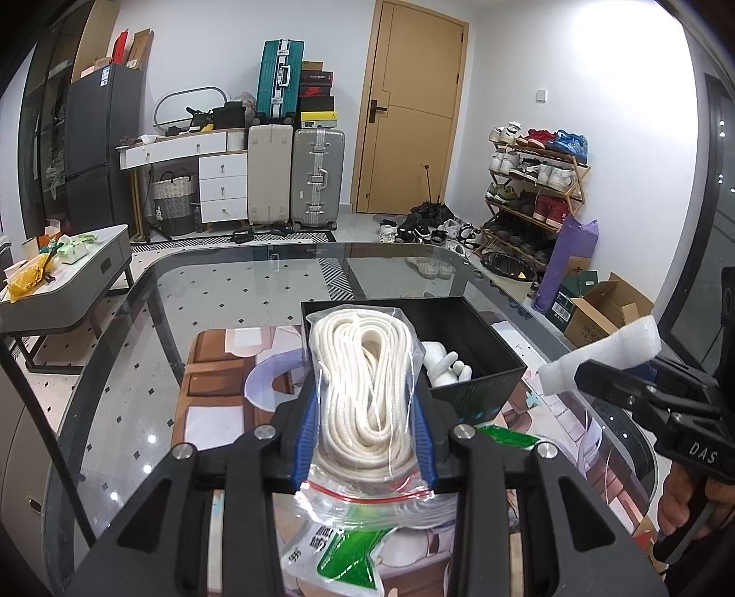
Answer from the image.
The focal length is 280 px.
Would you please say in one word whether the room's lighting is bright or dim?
Bright
Please tell me the depth of the black box at [486, 363] as seen from the camera. In inches, please.
Around 10.1 in.
What's the distance to point [344, 86] from the camera position in inches?
Around 70.3 in.
I'd like to know the distance between point [414, 189] and the black box at [486, 363]. In inches, please.
Around 99.3 in.
What's the depth of point [576, 307] in this frame in inches?
Around 43.7 in.
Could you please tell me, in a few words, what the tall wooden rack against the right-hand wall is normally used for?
Storing shoes
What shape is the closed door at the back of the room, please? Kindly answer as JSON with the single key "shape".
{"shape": "rectangular"}
